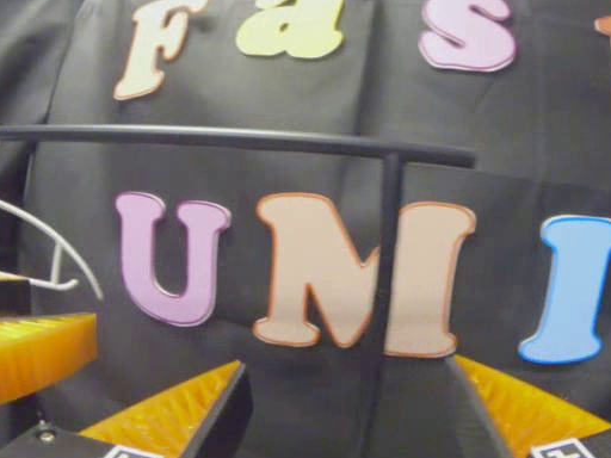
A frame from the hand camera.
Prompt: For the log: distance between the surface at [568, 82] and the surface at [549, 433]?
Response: approx 28.1 inches

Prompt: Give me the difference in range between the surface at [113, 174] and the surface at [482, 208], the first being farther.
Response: Around 8.5 inches, I think.

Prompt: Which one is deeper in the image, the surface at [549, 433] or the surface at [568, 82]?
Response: the surface at [568, 82]

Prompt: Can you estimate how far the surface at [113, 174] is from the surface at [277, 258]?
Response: Around 18.0 inches, point to point.

